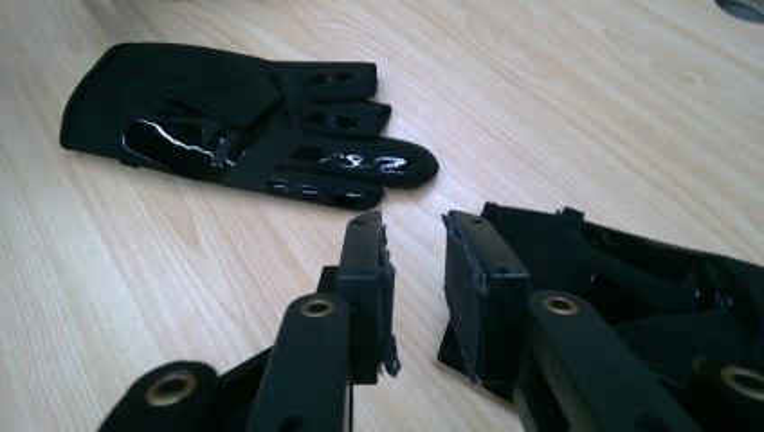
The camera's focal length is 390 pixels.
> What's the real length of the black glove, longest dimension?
202 millimeters, roughly.
